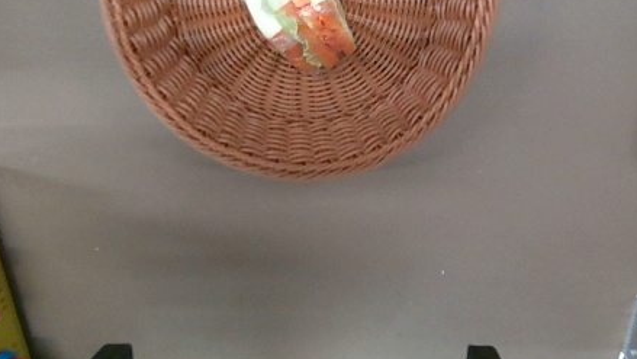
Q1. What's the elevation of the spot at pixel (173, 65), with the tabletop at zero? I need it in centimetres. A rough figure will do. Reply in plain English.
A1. Relative to the tabletop, the height of the spot at pixel (173, 65) is 3 cm.

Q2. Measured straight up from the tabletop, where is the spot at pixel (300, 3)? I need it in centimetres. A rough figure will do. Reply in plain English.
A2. The spot at pixel (300, 3) is 12 cm above the tabletop.

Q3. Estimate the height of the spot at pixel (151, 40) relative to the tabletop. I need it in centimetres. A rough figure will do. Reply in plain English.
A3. Relative to the tabletop, the height of the spot at pixel (151, 40) is 3 cm.

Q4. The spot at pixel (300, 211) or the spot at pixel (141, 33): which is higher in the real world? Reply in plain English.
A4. Of the spot at pixel (300, 211) and the spot at pixel (141, 33), the spot at pixel (141, 33) is higher.

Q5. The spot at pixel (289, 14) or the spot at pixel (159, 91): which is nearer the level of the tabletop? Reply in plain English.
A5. The one that's lower is the spot at pixel (159, 91).

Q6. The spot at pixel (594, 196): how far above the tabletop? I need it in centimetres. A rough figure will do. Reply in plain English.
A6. Relative to the tabletop, the height of the spot at pixel (594, 196) is 0 cm.

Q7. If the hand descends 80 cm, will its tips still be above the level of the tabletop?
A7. Nope.

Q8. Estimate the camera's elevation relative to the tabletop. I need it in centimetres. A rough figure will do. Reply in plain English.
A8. The lens's height over the tabletop is 48 cm.

